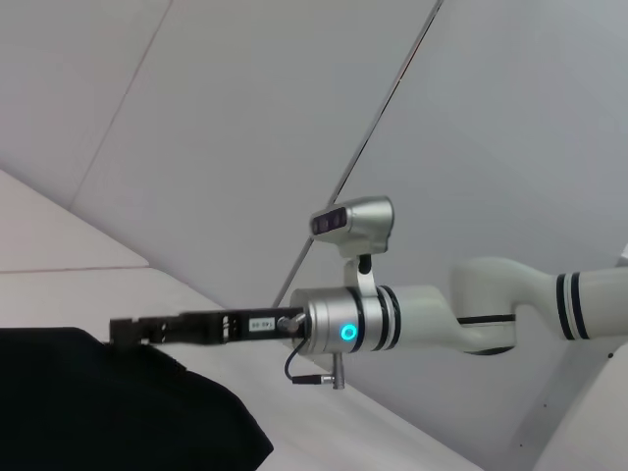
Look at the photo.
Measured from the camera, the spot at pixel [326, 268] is 33.9 inches away.
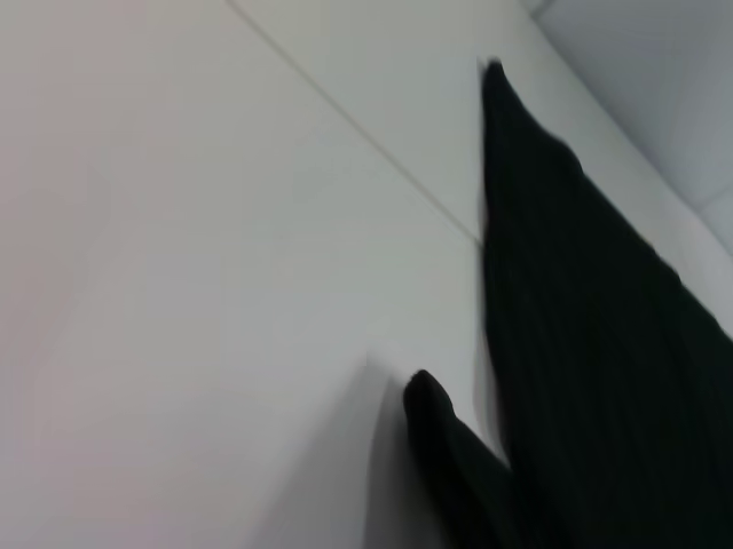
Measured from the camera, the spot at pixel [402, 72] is 18.2 inches away.
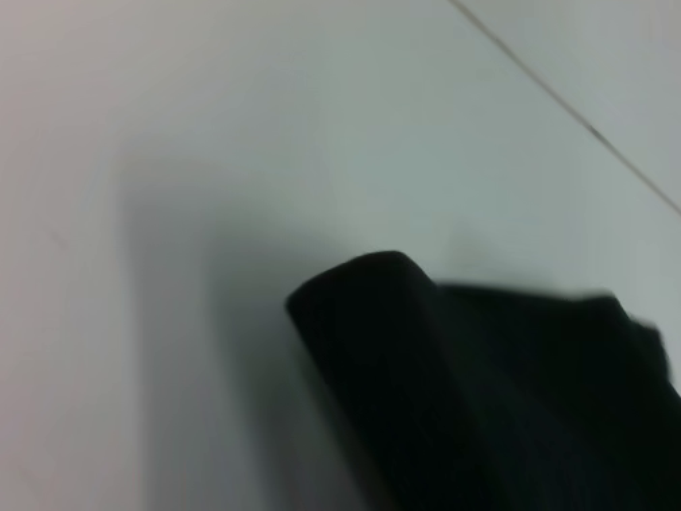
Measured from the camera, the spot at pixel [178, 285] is 7.6 inches away.
